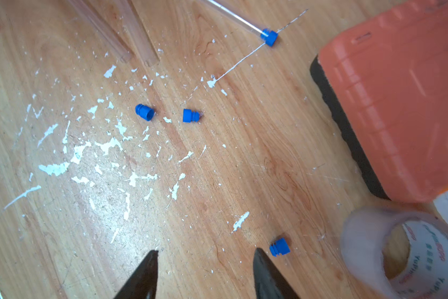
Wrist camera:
(1) If this photo were rotated 180 degrees, would the orange case at (394,64) end up left of centre?
Options: yes | no
Solution: yes
(2) Would moving the gripper rightward in the image take it from the whitish tape roll toward the blue stopper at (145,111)?
Options: yes | no
Solution: no
(3) If the camera turned toward the whitish tape roll and badly overshot, from which edge of the view would the whitish tape roll leave, right or left?
Options: right | left
Solution: left
(4) If someone crossed the blue stopper over to the gripper's opposite side, would it move right or left as seen by the camera?
Options: right | left
Solution: right
(5) After turning the picture upside down, would the blue stopper end up nearer the bottom edge than the whitish tape roll?
Options: no | yes
Solution: yes
(6) If this picture were rotated 90 degrees counterclockwise, which of the whitish tape roll or the blue stopper would be further left?
Options: the blue stopper | the whitish tape roll
Solution: the blue stopper
